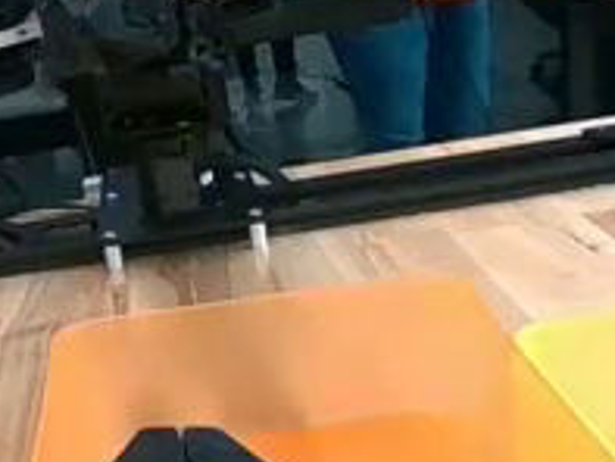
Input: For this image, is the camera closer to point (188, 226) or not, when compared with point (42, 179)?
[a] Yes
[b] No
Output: a
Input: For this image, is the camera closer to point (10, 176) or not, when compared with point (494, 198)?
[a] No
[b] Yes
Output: a
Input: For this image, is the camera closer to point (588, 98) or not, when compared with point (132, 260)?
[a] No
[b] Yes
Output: a
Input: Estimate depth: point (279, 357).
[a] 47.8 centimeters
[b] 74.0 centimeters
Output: a
